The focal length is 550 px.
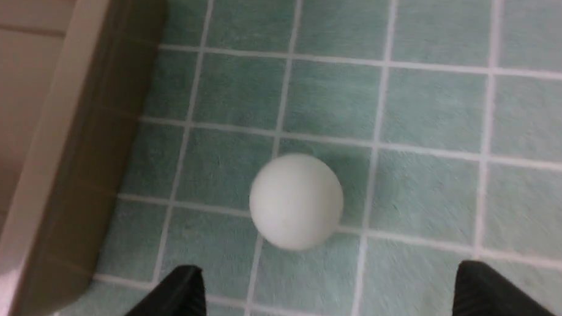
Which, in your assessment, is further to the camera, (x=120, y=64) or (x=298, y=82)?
(x=298, y=82)

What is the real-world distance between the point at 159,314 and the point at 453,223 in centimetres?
17.4

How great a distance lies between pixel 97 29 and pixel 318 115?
10.9 centimetres

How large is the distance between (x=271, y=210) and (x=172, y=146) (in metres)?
0.083

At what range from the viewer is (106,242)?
0.282 metres

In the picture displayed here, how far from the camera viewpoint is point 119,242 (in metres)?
0.281

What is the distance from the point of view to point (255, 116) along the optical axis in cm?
27.8

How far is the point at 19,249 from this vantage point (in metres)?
0.189

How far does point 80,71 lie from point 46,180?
4.0 cm

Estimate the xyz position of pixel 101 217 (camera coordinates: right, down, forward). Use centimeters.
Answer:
(-8.5, 2.8, 26.8)

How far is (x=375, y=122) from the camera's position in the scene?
260 millimetres

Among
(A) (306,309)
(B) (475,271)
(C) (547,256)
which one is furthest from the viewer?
(A) (306,309)

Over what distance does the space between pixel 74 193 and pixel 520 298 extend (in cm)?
18.4

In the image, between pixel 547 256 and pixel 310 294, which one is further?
pixel 310 294

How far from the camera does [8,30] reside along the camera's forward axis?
332mm

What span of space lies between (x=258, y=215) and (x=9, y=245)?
0.091 metres

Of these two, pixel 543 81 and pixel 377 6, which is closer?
pixel 543 81

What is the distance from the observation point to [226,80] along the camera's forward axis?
287 mm

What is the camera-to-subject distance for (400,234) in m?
0.244

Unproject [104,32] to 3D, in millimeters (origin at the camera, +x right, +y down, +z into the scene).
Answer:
(-64, -46, 205)

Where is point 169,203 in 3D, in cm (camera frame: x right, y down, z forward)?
(-5.5, 2.2, 27.9)

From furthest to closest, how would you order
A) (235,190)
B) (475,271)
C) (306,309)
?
1. (235,190)
2. (306,309)
3. (475,271)

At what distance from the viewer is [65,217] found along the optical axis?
22.6 centimetres
